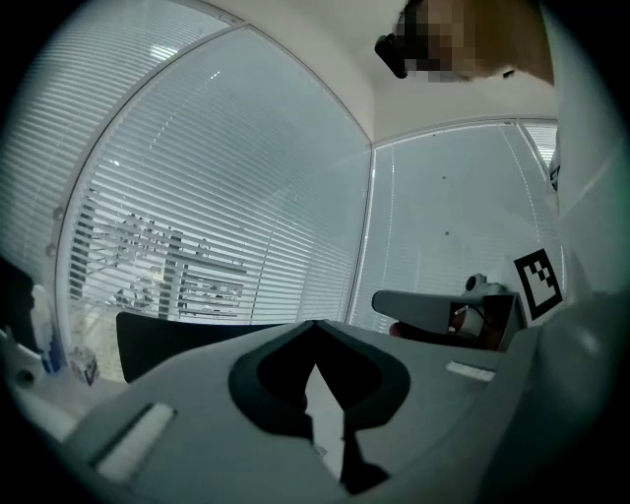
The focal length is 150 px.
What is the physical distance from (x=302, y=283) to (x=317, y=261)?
0.118 metres

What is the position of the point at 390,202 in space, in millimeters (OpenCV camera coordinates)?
(466, -298, 841)

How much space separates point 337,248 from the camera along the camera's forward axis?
0.731 m

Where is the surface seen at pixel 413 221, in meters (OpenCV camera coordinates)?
(0.540, -0.155, 0.719)

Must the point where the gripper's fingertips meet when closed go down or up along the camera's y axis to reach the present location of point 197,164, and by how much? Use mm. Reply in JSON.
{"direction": "up", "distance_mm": 281}

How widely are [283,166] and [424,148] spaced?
0.931 meters

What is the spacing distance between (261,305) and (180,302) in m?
0.246

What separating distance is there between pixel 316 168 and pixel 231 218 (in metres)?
0.419

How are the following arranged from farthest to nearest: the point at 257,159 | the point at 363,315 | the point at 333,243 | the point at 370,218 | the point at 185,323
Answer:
the point at 370,218 → the point at 363,315 → the point at 333,243 → the point at 257,159 → the point at 185,323

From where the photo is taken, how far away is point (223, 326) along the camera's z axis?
34.9 centimetres

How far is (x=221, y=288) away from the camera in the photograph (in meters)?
0.379

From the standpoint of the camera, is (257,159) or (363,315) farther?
(363,315)

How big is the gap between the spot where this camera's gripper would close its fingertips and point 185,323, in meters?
0.397

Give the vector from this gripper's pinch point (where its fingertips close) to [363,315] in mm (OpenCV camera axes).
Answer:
(273, 326, 686)

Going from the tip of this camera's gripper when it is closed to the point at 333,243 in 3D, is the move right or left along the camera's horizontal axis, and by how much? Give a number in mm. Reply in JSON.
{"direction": "right", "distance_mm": 78}

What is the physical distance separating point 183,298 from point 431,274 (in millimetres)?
955

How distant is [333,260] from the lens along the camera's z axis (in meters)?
0.712

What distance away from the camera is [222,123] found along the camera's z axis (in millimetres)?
323

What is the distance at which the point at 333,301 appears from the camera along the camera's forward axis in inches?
28.97

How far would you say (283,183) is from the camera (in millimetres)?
494

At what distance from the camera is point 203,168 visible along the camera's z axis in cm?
31.4

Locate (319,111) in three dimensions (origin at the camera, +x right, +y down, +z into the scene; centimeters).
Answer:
(2.2, -70.4, 59.1)

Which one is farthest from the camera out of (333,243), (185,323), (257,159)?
(333,243)

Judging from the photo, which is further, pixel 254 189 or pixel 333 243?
pixel 333 243

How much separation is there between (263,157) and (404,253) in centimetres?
78.3

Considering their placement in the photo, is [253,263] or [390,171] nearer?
[253,263]

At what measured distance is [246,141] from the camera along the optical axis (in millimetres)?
385
